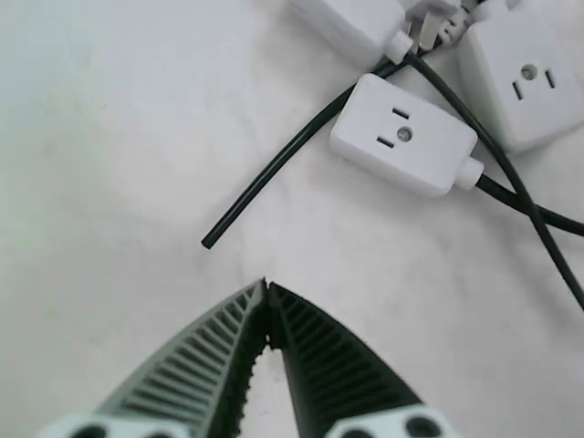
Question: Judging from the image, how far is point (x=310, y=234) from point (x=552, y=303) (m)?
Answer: 0.092

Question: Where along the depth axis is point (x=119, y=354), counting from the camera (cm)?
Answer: 17.0

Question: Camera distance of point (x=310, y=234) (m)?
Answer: 0.159

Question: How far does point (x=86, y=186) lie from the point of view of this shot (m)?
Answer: 0.170

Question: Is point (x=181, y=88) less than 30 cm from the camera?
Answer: yes

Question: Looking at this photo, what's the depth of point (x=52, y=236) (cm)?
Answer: 17.3

